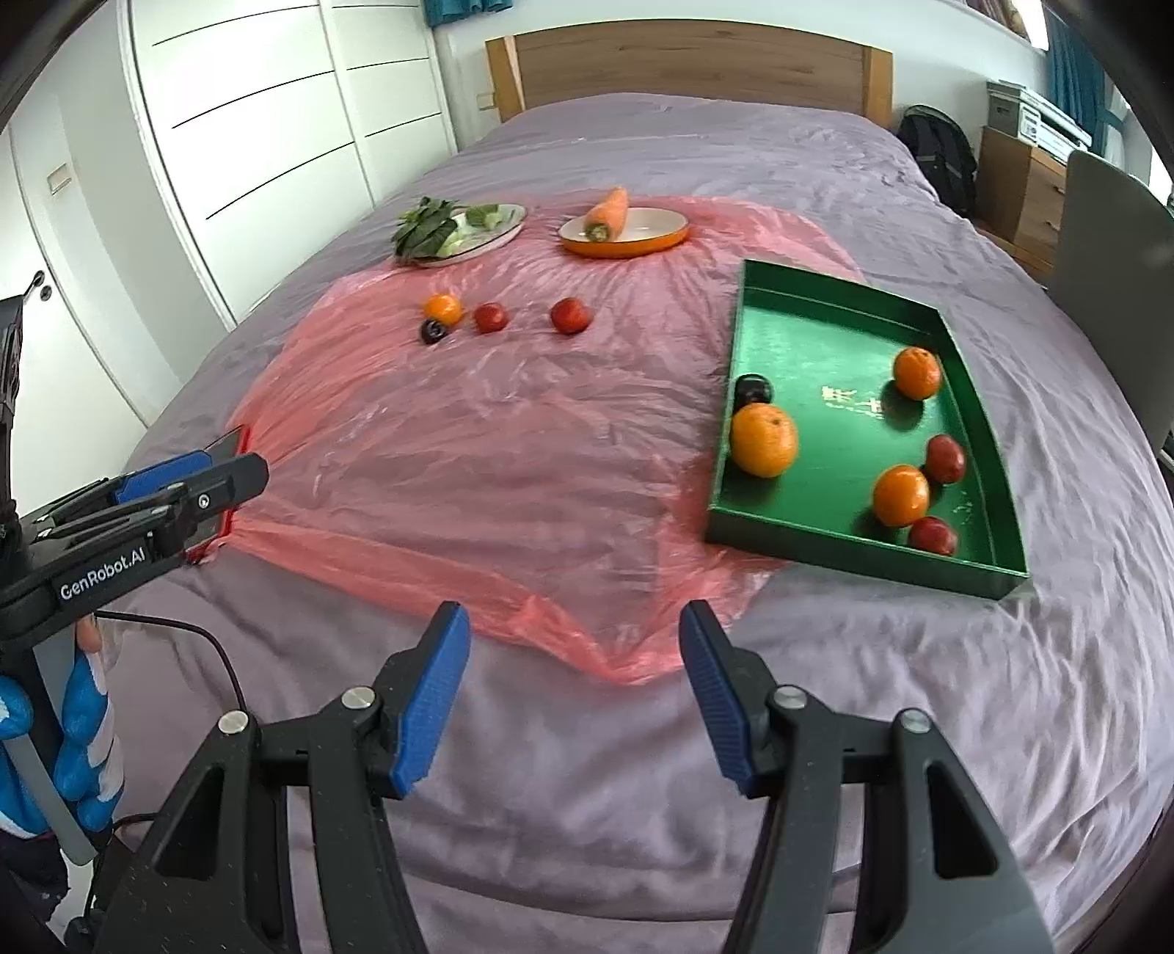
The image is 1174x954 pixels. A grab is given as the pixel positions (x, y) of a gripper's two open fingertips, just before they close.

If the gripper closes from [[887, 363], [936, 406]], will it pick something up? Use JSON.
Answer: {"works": true}

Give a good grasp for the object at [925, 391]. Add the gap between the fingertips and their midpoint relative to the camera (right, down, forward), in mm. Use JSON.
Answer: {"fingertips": [[880, 352], [946, 419]], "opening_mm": 86, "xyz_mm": [273, -88, 281]}

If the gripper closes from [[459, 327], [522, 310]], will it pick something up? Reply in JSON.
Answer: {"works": true}

